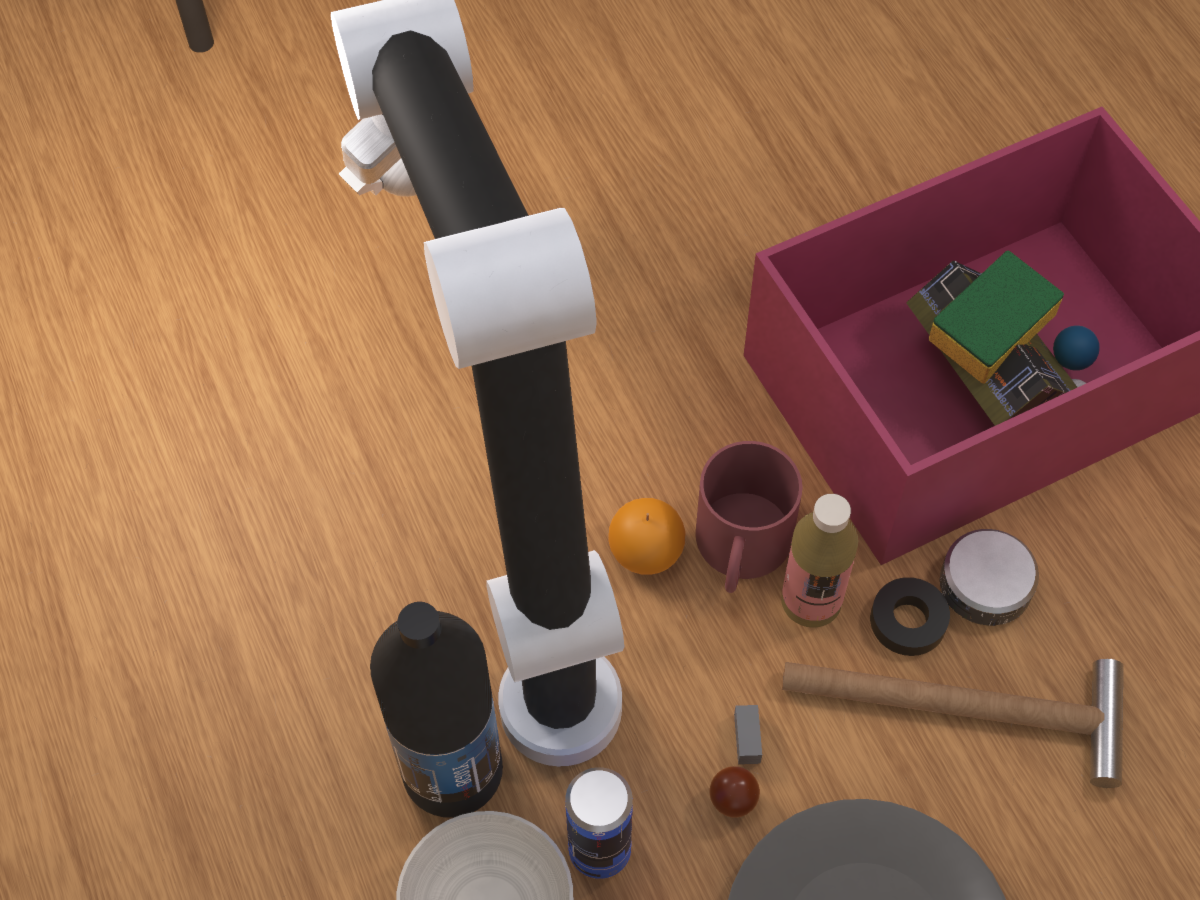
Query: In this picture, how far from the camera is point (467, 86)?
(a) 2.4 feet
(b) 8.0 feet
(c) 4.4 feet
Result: c
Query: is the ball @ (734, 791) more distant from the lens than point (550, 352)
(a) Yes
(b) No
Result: a
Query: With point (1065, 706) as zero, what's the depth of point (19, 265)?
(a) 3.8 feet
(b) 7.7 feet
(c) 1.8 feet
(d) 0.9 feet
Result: d
